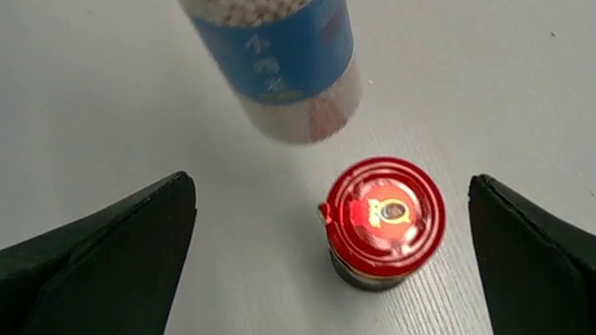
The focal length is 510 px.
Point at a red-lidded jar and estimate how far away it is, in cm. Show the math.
Location: (383, 212)
Opposite edges: (337, 179), (422, 264)
Apparent size = sqrt((422 - 337)^2 + (264 - 179)^2) = 120 px
Physical size: about 6.4 cm
Distance from the camera = focal length * physical size / apparent size = 510 * 6.4 / 120 = 27.2 cm
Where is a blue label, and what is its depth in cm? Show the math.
Location: (285, 61)
Opposite edges: (221, 69), (348, 21)
Apparent size = sqrt((348 - 221)^2 + (69 - 21)^2) = 136 px
Physical size: about 5.2 cm
Distance from the camera = focal length * physical size / apparent size = 510 * 5.2 / 136 = 19.5 cm
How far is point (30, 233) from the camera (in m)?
0.398
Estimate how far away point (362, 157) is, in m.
0.428
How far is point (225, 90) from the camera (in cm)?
44.8
